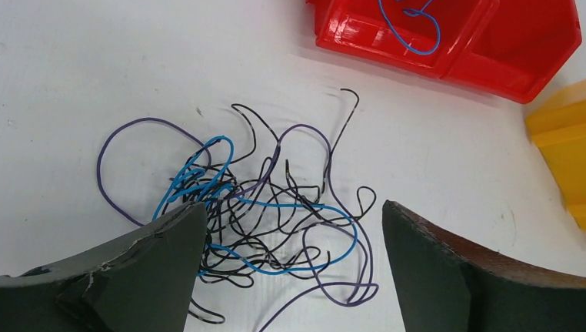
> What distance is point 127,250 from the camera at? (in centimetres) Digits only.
8.7
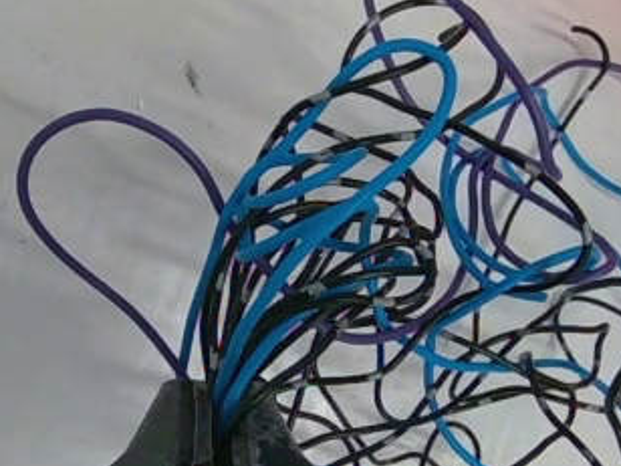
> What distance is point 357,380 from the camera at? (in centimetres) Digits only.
20.6
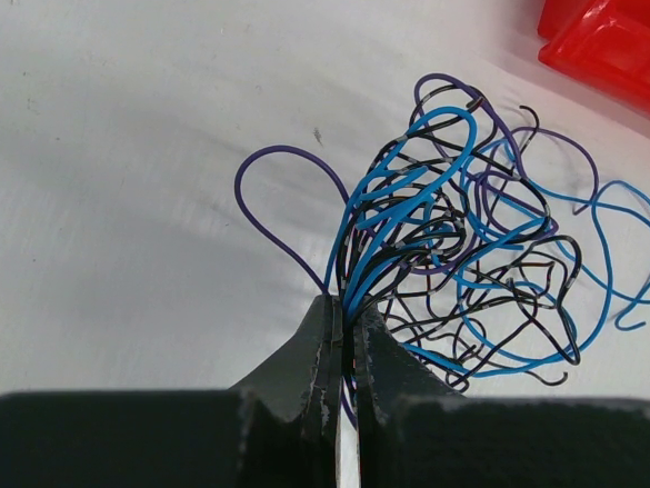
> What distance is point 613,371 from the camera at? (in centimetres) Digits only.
24.5
